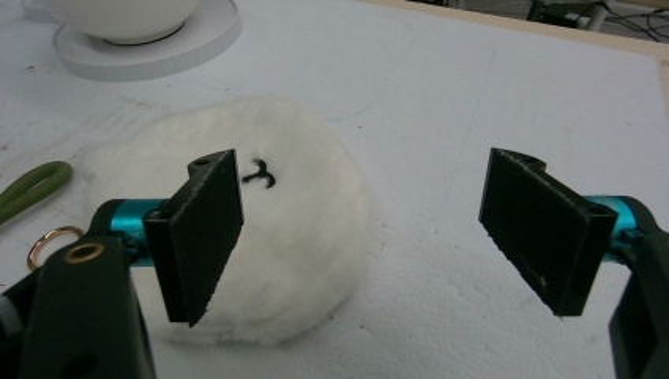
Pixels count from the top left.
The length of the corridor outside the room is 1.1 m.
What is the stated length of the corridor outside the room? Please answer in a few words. 1.1 m
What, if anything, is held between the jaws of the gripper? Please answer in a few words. Nothing; the jaws are open.
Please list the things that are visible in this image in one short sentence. A fluffy white object with a small black mark, a white vessel on a round base, a green cord, a metal ring, some dark cables and the two gripper jaws are visible on or around a white surface.
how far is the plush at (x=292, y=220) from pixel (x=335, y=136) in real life 0.072 m
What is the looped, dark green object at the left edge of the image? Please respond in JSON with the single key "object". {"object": "cord"}
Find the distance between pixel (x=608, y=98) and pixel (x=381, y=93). 0.165 m
